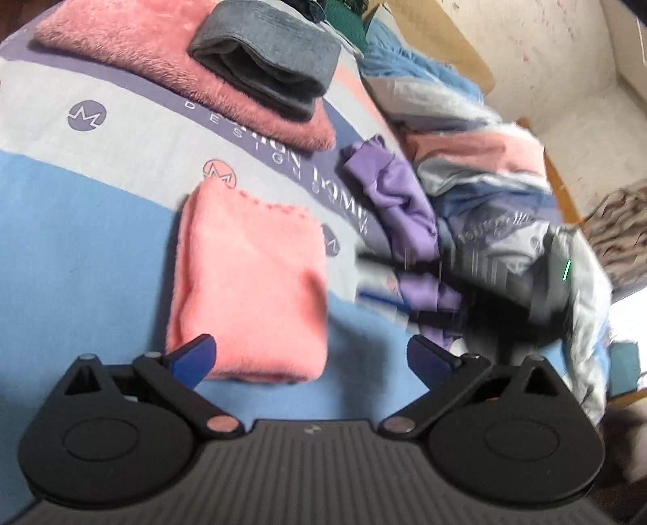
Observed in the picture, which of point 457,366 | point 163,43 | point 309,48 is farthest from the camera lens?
point 309,48

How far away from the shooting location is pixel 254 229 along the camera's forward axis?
10.59 inches

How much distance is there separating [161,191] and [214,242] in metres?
0.09

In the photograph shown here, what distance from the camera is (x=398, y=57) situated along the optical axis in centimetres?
85.0

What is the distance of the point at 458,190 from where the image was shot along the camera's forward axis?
75.5cm

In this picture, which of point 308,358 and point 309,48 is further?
point 309,48

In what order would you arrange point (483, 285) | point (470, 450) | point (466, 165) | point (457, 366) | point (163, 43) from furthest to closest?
point (466, 165), point (163, 43), point (483, 285), point (457, 366), point (470, 450)

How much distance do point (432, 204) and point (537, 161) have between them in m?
0.38

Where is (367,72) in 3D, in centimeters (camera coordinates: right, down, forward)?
(18.4, -65.9, 87.6)

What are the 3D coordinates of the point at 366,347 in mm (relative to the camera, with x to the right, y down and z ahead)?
(72, 115, 398)

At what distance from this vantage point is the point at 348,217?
48.3cm

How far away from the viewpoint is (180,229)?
0.799ft

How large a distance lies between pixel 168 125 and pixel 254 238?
175 millimetres

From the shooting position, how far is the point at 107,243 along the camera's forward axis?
0.21 metres

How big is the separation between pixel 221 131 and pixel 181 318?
0.24 metres

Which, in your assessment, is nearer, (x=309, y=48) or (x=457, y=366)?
(x=457, y=366)

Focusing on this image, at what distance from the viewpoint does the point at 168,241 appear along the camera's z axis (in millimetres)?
256

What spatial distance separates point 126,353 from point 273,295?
0.14 meters

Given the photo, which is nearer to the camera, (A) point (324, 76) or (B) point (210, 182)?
(B) point (210, 182)

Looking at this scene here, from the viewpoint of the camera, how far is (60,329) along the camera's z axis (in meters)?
0.17

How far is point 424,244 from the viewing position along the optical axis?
0.56m

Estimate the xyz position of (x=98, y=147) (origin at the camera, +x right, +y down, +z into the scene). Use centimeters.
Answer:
(-21.3, -11.4, 22.5)

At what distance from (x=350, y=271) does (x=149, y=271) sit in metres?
0.28
